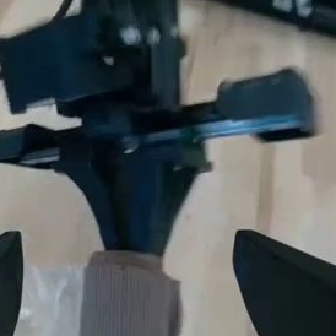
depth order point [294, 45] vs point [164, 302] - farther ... point [294, 45]
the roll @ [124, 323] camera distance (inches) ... 7.2
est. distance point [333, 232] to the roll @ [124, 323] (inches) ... 11.2
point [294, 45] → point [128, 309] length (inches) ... 17.1
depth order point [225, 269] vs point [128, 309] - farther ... point [225, 269]
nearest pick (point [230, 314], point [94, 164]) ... point [94, 164]
